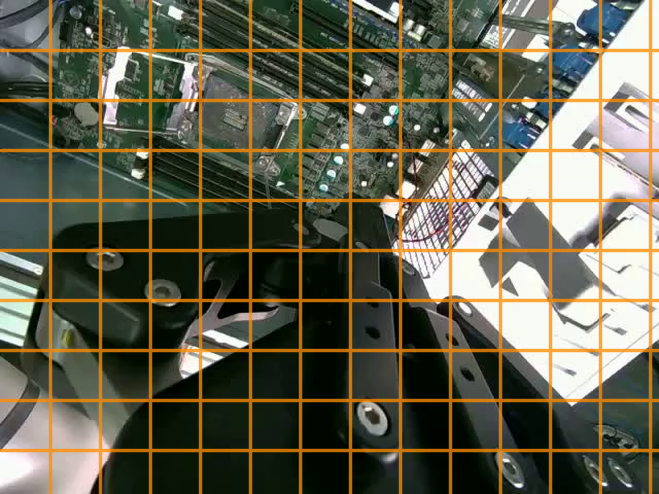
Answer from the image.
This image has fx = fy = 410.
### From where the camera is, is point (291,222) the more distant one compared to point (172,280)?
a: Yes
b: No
a

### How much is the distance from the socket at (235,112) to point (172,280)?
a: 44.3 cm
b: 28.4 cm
b

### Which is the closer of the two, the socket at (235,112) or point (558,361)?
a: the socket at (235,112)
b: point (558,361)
a

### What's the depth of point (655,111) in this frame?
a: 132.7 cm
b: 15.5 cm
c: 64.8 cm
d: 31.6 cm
d

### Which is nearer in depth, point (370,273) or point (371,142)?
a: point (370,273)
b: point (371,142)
a

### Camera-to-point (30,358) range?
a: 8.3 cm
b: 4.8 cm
a

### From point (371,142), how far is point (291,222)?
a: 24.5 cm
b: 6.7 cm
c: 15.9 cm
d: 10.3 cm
a

